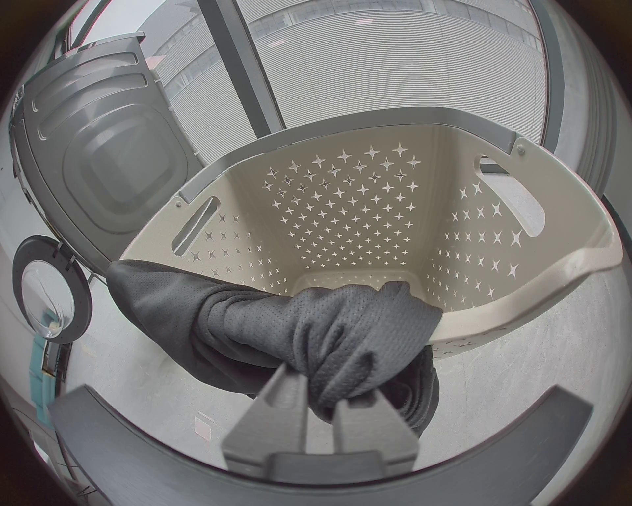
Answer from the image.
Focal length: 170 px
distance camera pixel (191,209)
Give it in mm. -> about 202 millimeters
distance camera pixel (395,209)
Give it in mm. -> about 276 millimeters
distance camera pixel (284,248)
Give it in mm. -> about 388 millimeters
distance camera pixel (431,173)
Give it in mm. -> about 206 millimeters
